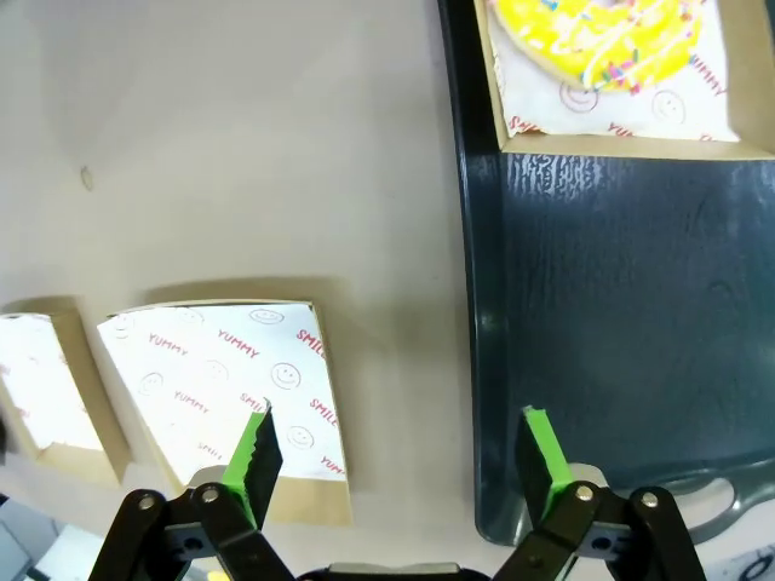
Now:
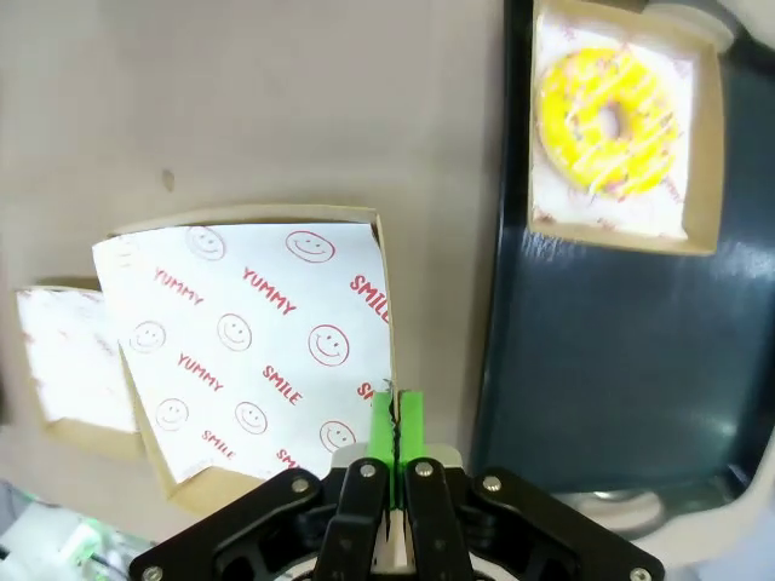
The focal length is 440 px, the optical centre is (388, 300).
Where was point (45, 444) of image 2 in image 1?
[47, 471]
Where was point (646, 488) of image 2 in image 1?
[714, 475]
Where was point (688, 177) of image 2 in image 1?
[724, 58]
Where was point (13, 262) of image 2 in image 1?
out of view
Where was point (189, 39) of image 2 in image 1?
[84, 20]
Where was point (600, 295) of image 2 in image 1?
[629, 234]
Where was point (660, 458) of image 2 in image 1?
[727, 437]
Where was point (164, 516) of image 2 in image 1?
hidden
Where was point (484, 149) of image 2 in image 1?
[434, 55]
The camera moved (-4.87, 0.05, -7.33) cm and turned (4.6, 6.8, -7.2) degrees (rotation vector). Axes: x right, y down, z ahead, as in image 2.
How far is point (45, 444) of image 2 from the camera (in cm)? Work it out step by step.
Same point in image 1: (47, 471)
Lens distortion: too large to triangulate
Depth ≈ 35.1 cm
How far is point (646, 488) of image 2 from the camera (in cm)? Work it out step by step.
Same point in image 1: (714, 475)
Lens distortion: too large to triangulate
Depth ≈ 31.3 cm
